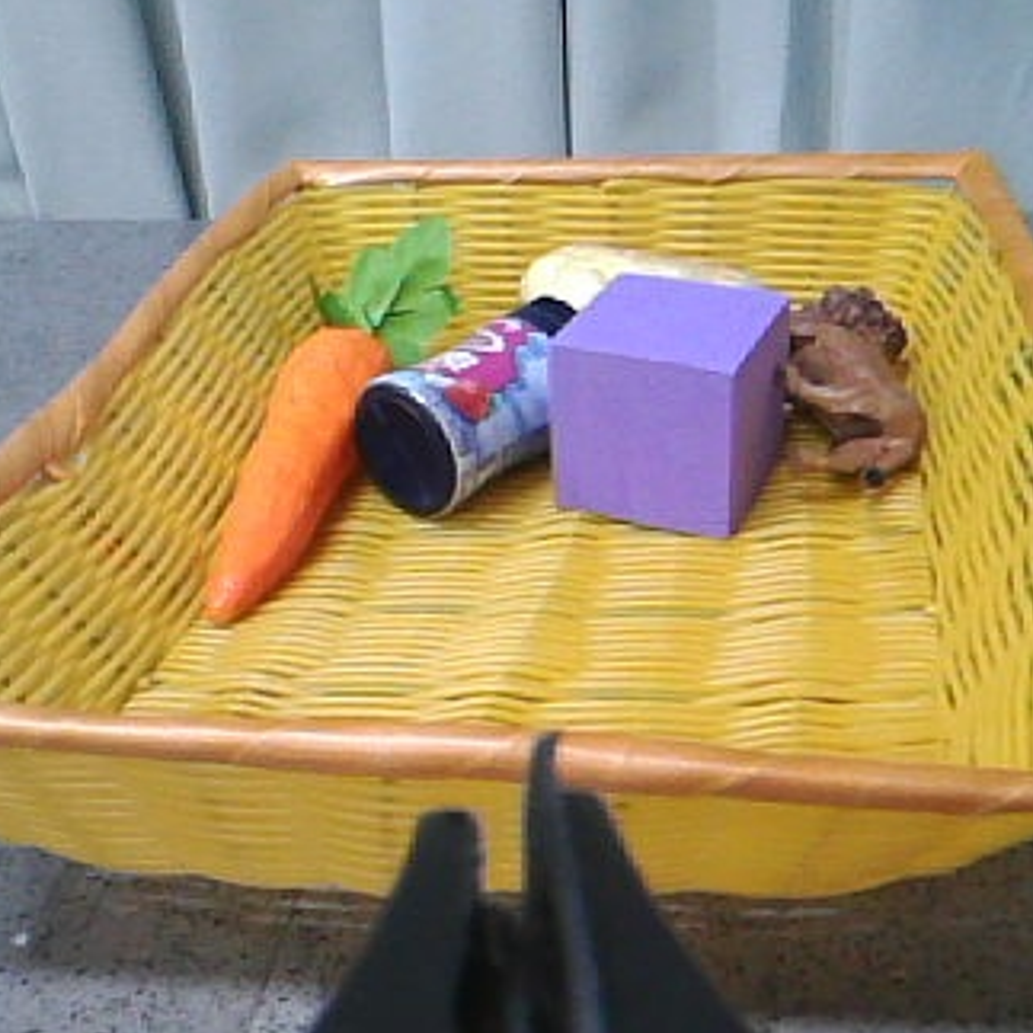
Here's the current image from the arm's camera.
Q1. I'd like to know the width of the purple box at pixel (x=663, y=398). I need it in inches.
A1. Around 3.0 in, I'd say.

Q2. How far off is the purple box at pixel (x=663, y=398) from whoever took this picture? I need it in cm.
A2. 47.2 cm from the camera.

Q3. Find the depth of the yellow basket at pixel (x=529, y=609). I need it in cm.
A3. 45.9 cm, roughly.

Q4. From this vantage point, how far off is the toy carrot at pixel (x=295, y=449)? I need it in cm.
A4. I'd say 49.8 cm.

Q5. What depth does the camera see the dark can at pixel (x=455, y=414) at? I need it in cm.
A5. I'd say 49.2 cm.

